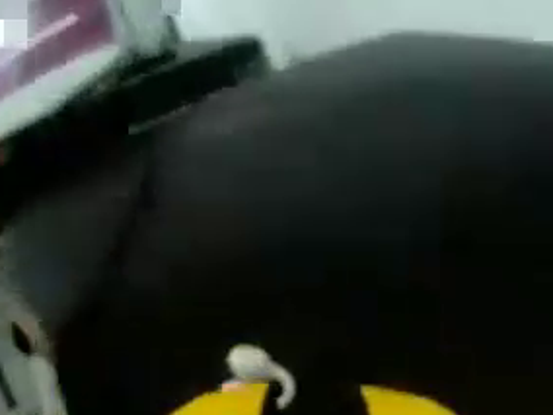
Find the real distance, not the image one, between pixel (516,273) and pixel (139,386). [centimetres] 18.0 cm
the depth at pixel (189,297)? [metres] 0.221 m
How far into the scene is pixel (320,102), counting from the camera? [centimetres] 44.1 cm
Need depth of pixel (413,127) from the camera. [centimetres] 31.6 cm
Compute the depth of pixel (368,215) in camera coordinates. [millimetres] 234 mm
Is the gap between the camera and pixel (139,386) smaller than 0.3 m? yes
